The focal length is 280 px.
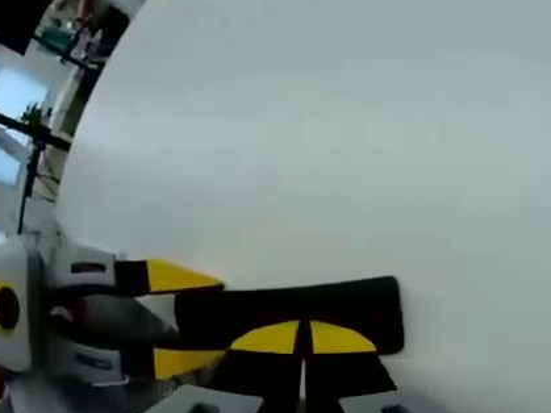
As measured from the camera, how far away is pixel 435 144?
0.405 feet

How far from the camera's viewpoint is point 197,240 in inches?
8.17

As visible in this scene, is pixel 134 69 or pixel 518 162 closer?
pixel 518 162

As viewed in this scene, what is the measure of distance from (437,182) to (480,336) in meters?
0.08

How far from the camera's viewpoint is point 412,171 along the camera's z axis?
129mm

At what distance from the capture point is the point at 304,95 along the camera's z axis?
0.592ft

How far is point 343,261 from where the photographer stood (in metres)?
0.14

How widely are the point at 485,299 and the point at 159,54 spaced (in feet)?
1.62

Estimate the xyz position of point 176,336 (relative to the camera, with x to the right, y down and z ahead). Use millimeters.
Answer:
(-78, 101, 192)

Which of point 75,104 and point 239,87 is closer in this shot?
point 239,87

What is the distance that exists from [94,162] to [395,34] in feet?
1.67

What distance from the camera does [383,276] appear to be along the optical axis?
4.48 inches

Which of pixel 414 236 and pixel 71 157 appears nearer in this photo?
pixel 414 236

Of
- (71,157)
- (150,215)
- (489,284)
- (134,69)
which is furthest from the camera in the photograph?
(71,157)

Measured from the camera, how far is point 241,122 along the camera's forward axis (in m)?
0.21

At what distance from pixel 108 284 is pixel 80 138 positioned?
63.0 cm

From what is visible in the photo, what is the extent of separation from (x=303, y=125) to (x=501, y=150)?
12.1 centimetres

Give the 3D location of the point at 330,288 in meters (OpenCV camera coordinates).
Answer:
(0.025, 0.039, 0.125)

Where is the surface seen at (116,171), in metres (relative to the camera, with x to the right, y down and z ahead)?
(-0.225, -0.045, 0.344)

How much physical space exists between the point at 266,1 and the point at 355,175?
234 mm

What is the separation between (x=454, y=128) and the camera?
11.9 cm

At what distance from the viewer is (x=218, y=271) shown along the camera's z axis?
0.617 feet

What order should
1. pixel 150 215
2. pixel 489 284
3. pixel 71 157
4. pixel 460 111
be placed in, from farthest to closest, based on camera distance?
pixel 71 157 → pixel 150 215 → pixel 460 111 → pixel 489 284
